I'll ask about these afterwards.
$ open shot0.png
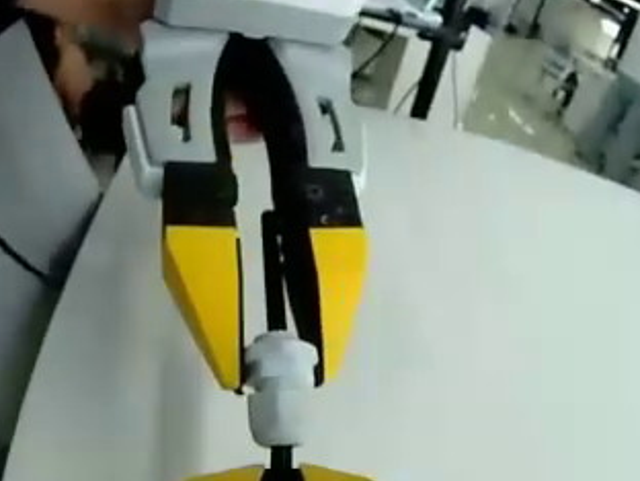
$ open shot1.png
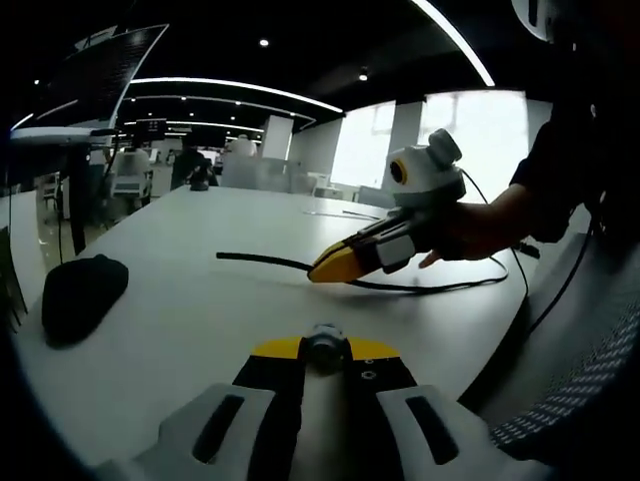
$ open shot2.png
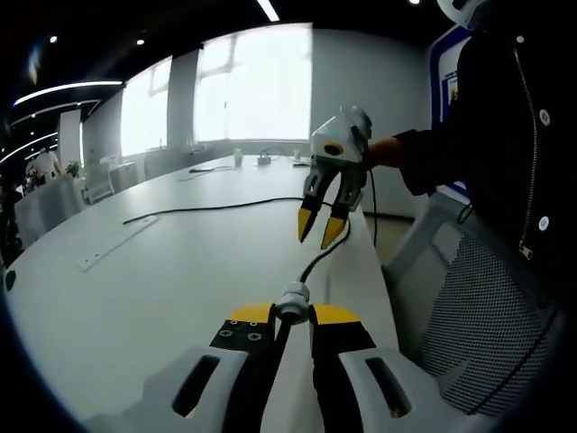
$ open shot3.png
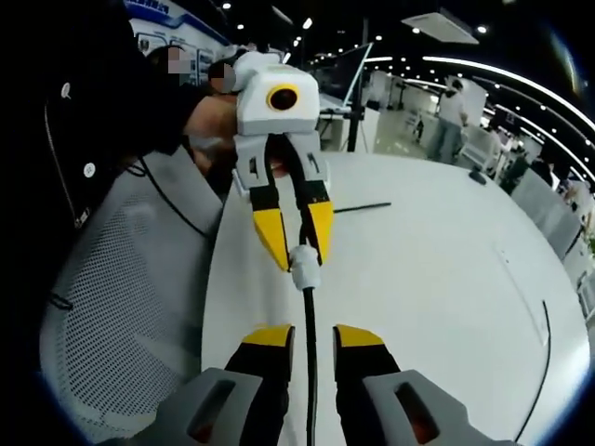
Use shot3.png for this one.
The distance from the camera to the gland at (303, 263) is 13.6 centimeters.
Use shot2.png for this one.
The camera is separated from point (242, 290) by 26.2 centimeters.
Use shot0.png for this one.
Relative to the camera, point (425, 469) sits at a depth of 21.7 centimeters.
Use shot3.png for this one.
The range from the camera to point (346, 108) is 51.0 centimeters.
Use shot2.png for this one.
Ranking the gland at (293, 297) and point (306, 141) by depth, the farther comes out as point (306, 141).
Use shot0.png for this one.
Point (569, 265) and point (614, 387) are 15.6 centimeters apart.
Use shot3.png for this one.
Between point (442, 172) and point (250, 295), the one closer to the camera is point (250, 295).
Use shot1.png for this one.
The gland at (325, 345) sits 10.8 centimeters from the camera.
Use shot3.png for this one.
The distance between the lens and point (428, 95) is 346.5 centimeters.
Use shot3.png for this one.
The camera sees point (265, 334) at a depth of 9.1 centimeters.
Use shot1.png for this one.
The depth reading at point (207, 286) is 17.4 centimeters.
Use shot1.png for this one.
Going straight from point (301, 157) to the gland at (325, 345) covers 678.5 centimeters.
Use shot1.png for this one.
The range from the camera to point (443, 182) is 16.8 centimeters.
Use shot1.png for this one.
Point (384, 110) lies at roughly 337.4 centimeters from the camera.
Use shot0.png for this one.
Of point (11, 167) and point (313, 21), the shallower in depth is point (313, 21).
